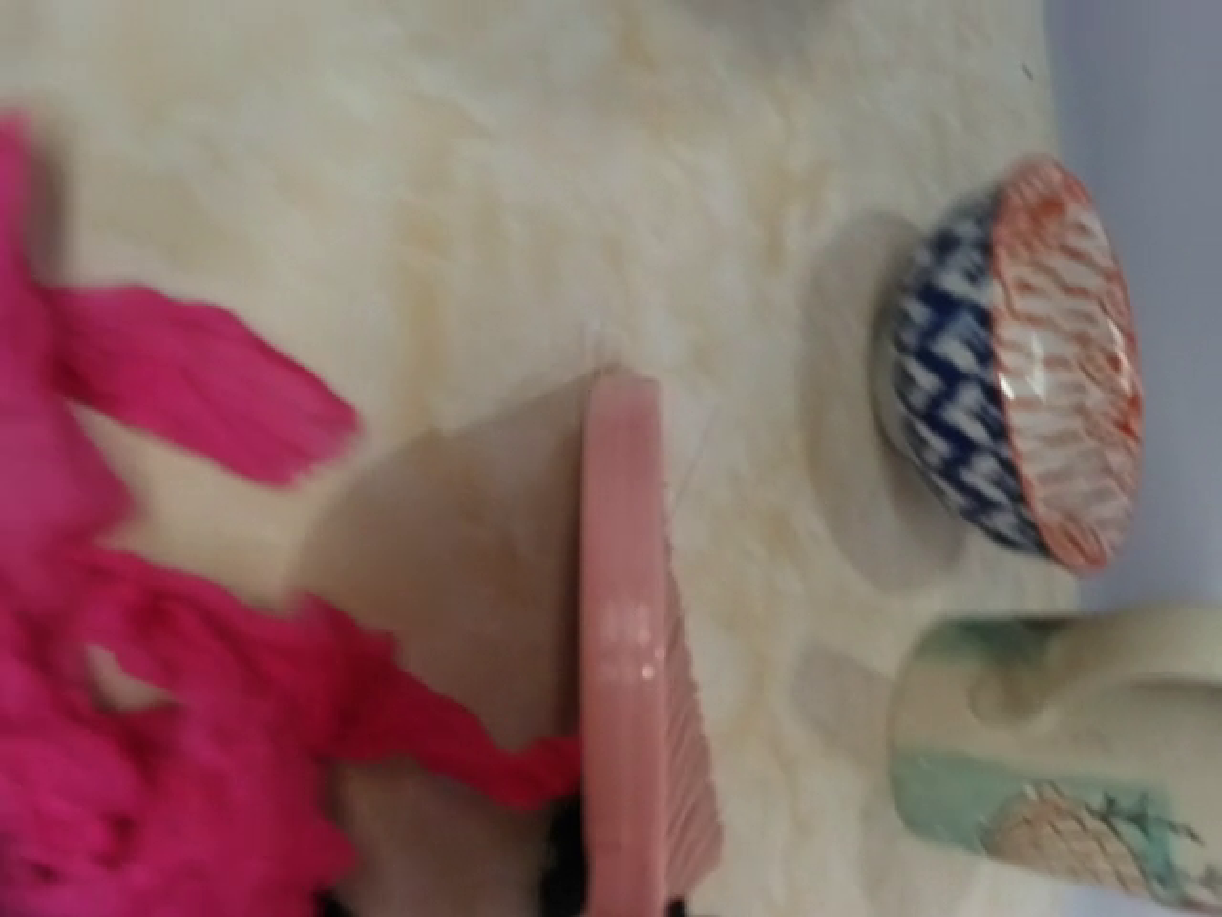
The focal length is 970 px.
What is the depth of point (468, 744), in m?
0.15
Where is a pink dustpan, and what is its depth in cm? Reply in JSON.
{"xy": [652, 803], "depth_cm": 10.9}
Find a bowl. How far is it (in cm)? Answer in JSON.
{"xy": [974, 377], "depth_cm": 22.7}
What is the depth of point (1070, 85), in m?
0.42
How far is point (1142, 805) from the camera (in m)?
0.22
